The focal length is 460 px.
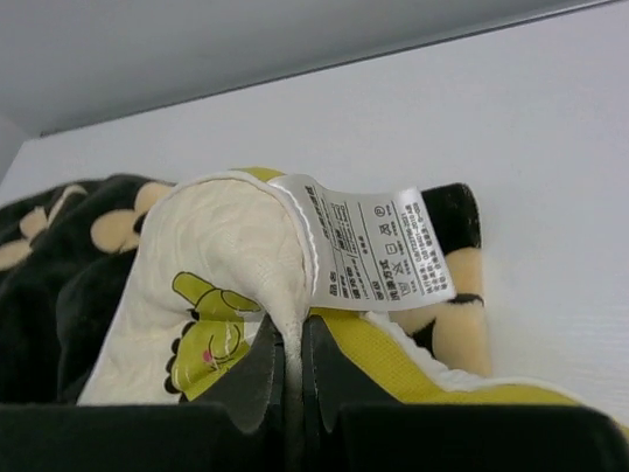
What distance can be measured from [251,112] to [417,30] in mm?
197

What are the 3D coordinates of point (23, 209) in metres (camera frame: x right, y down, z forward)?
(-0.356, -0.032, 0.548)

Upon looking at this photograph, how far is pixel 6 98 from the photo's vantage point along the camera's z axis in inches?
27.09

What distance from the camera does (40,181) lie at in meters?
0.641

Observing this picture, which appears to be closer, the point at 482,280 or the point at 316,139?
the point at 482,280

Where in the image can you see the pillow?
(219, 247)

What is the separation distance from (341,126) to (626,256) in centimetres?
25.6

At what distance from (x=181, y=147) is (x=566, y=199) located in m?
0.399

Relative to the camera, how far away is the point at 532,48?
388 mm

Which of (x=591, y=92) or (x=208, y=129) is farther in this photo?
(x=208, y=129)

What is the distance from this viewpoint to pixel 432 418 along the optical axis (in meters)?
0.034

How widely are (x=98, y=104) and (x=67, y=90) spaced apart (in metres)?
0.046

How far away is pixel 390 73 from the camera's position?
0.448 metres

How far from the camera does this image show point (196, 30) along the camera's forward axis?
1.788ft

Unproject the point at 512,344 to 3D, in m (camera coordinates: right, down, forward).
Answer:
(0.118, 0.064, 0.272)

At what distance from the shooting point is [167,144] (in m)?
0.548

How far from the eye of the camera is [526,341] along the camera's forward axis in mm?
269
